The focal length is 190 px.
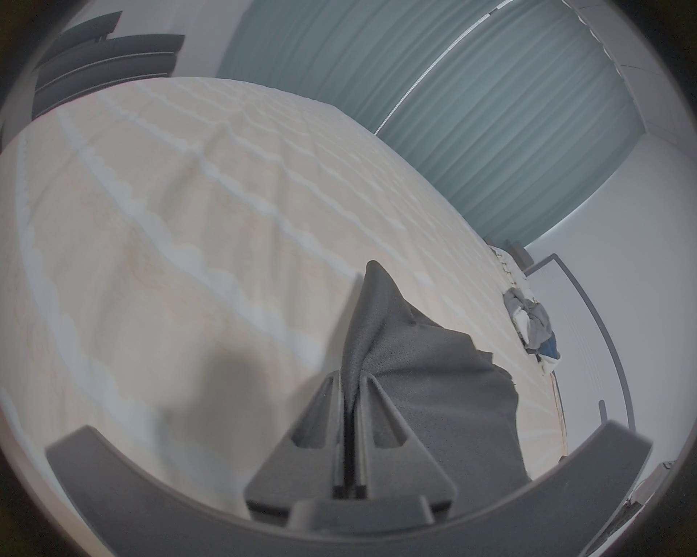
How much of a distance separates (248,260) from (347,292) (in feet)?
0.248

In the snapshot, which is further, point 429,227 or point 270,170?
point 429,227

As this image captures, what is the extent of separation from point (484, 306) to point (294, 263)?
40.0 centimetres

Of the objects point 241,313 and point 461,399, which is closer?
point 241,313

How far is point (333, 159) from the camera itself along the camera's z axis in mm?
284

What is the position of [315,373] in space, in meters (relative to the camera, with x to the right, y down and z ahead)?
(-0.018, 0.053, 0.098)

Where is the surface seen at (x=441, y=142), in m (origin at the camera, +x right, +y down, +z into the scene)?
(0.684, -1.008, 1.106)

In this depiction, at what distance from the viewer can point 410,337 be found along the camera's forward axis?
0.139m

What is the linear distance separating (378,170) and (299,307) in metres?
0.422

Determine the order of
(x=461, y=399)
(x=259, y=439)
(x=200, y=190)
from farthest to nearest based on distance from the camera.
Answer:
1. (x=461, y=399)
2. (x=200, y=190)
3. (x=259, y=439)

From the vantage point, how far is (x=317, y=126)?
37.1 cm

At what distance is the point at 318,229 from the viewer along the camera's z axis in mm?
165

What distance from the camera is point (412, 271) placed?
22.4cm

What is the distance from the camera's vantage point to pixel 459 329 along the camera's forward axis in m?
0.222

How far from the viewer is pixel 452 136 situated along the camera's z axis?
1053mm

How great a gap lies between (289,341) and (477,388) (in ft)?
0.672

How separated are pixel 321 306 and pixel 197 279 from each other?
3.04 inches

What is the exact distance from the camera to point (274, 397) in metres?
0.078

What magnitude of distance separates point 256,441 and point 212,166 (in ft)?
0.655

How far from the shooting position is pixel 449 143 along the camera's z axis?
1095 mm

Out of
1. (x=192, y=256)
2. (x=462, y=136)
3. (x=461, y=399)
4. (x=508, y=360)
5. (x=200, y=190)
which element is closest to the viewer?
(x=192, y=256)

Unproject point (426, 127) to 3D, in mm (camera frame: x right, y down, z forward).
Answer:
(560, -1097, 1064)

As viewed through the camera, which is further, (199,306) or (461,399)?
(461,399)
